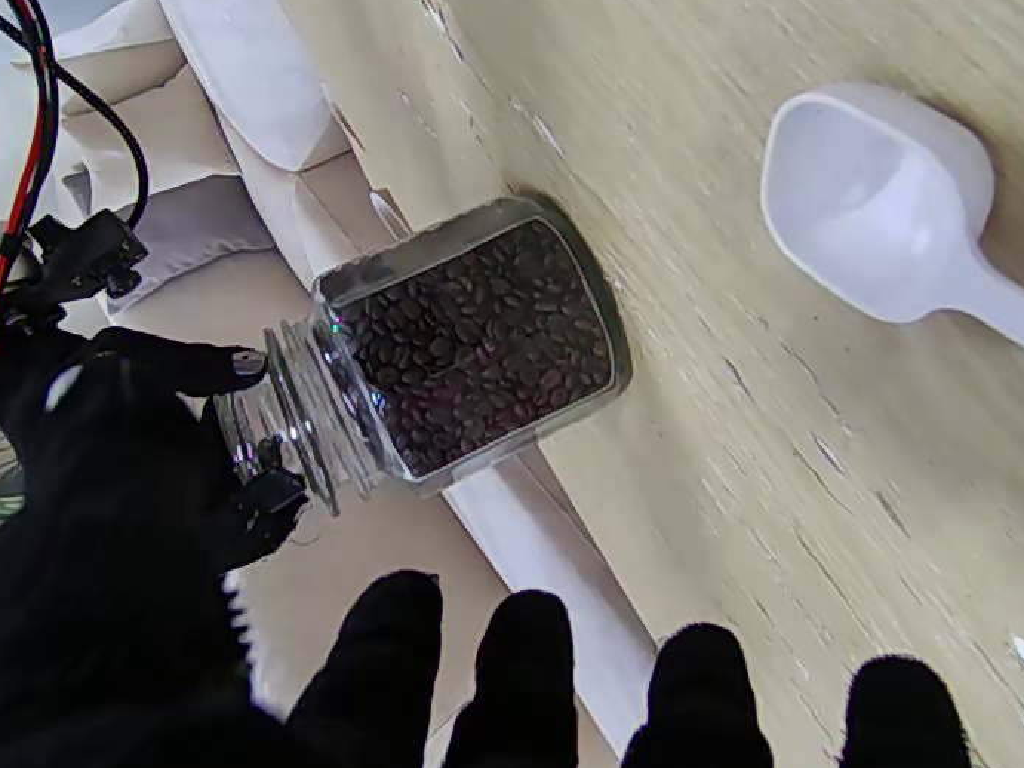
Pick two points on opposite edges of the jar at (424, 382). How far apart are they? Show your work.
True span ≈ 11.0 cm
Edge pixels: (369, 255), (465, 475)
Apparent span = √((465 - 369)² + (475 - 255)²) = 240 px
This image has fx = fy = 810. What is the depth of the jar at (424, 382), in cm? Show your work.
Depth = focal length × true span / apparent span = 810 × 11.0 / 240 = 37.1 cm
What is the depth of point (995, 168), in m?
0.15
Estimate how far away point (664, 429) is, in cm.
38.4
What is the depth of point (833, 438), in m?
0.25
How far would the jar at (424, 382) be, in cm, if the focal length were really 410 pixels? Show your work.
Depth = focal length × true span / apparent span = 410 × 11.0 / 240 = 18.8 cm
